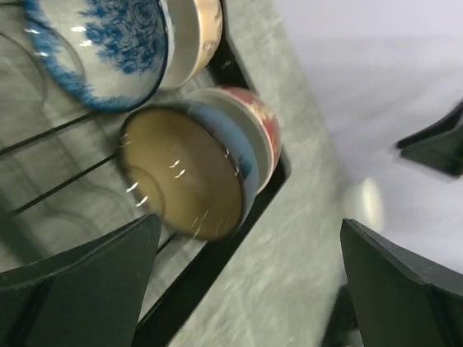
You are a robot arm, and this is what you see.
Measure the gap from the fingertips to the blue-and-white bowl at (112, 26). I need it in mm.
229 mm.
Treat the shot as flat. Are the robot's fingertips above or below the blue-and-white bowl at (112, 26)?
Below.
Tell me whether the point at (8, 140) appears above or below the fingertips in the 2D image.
Above.
